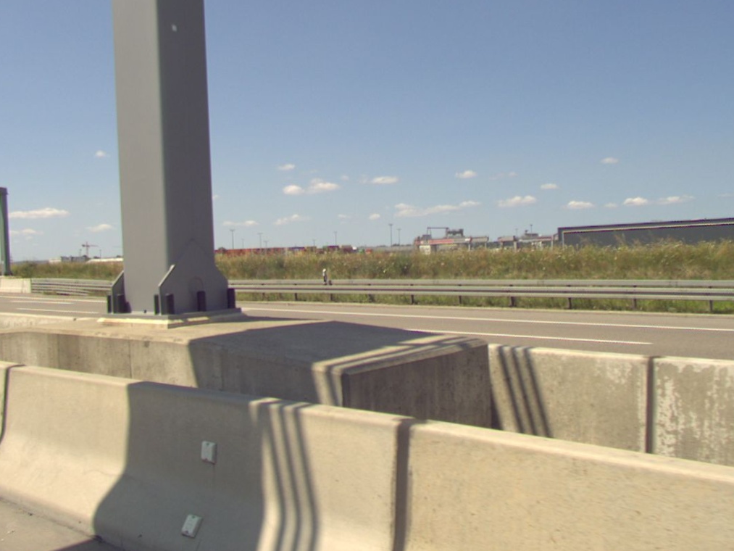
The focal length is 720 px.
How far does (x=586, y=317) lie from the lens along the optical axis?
20.6m

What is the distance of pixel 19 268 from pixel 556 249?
44.0 meters

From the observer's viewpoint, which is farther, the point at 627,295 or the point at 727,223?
the point at 727,223

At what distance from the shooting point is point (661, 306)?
21.5 meters

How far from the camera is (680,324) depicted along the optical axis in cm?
1756

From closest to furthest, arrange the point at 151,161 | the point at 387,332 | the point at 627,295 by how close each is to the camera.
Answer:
the point at 387,332, the point at 151,161, the point at 627,295

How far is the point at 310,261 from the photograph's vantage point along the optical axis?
34.3 m

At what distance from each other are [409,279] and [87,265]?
28.2 metres

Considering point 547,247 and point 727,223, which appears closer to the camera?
point 547,247

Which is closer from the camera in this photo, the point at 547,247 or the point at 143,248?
the point at 143,248

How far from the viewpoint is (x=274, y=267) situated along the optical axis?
3557 centimetres

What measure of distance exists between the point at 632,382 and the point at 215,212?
3334 millimetres

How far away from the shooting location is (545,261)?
2630 centimetres

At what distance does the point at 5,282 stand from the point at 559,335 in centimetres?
4446

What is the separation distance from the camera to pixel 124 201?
5775 mm

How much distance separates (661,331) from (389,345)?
12.6m

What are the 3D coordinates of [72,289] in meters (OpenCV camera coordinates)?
(-17.45, 0.83, 41.99)

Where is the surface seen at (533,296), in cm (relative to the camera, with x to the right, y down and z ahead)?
(523, 64, 2315)

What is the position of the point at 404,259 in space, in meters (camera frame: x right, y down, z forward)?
(1.54, -0.63, 30.12)

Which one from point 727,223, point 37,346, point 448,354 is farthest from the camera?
point 727,223

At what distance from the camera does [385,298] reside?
28.8m

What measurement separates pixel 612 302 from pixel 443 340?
19.0 m

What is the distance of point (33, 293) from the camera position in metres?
45.6
